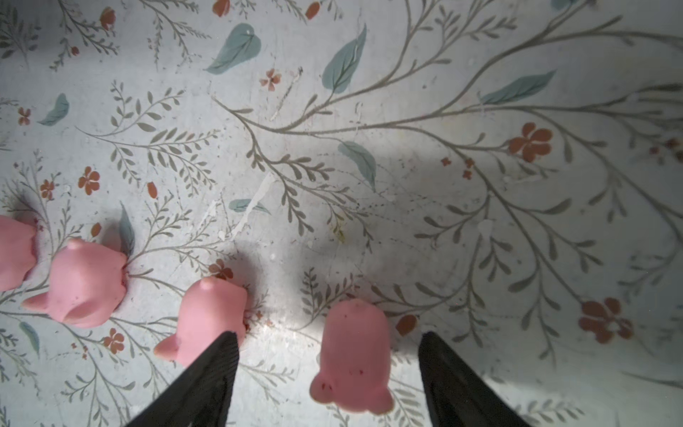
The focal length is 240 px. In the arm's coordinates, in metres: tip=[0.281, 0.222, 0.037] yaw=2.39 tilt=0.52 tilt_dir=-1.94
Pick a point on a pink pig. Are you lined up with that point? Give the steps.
Pink pig: pixel (349, 383)
Spot straight below the gripper: (329, 337)
Offset right in the picture ≈ 0.009 m
Offset up in the picture ≈ -0.015 m
Picture right, in the arm's axes = (cos(yaw), sin(yaw)) = (cos(2.39), sin(2.39)) = (-0.731, 0.683)
Picture up, in the arm's axes = (-sin(yaw), cos(yaw)) = (-0.683, -0.731)
Move = offset right × picture right + offset up × picture up = 0.009 × (-0.731, 0.683) + (-0.015) × (-0.683, -0.731) = (0.004, 0.017) m
New position = tip + move = (0.281, 0.222) + (0.004, 0.017) = (0.285, 0.239) m
Distance to move = √(0.004² + 0.017²) = 0.017 m
Lined up (within 0.02 m)? 0.017 < 0.02, so yes
